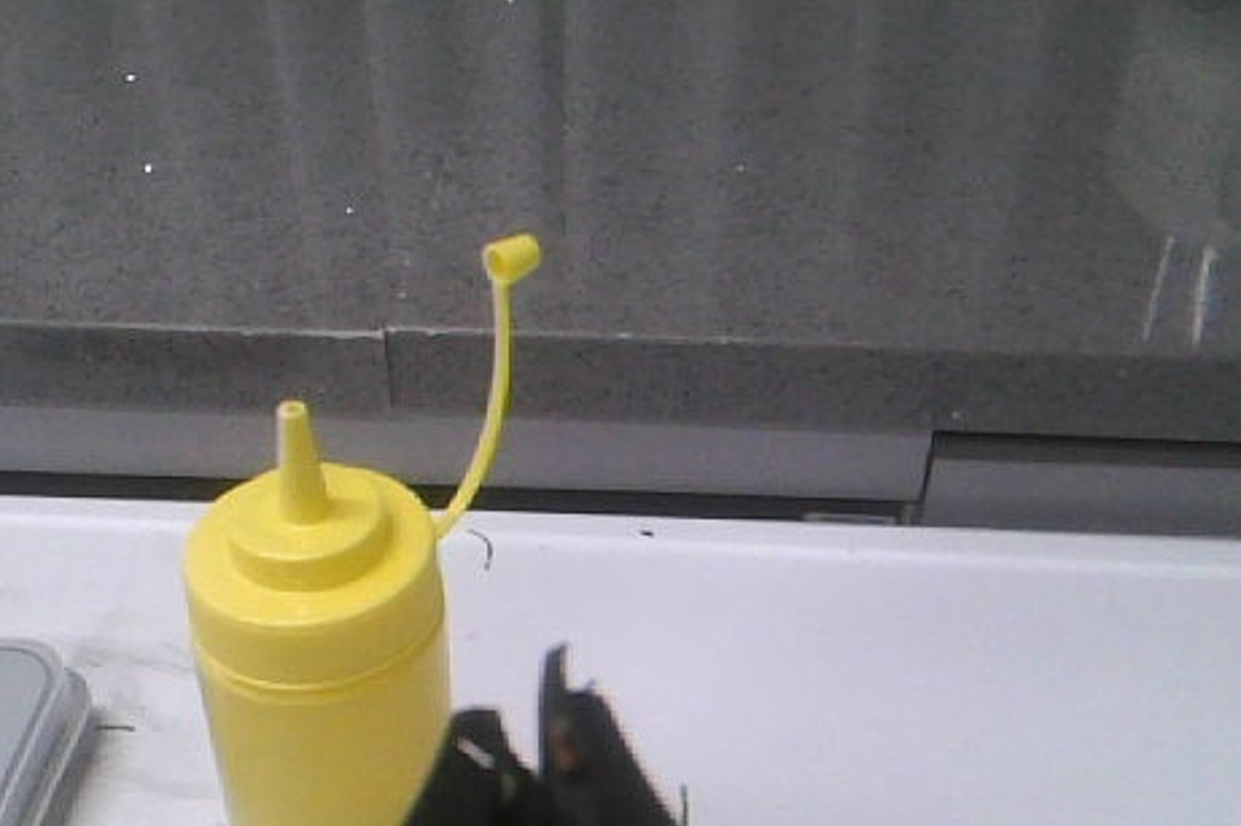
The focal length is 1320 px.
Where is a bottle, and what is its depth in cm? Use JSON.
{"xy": [310, 566], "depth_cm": 29.6}
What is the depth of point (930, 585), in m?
0.537
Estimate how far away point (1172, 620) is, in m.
0.518
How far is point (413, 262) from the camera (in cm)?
57.6
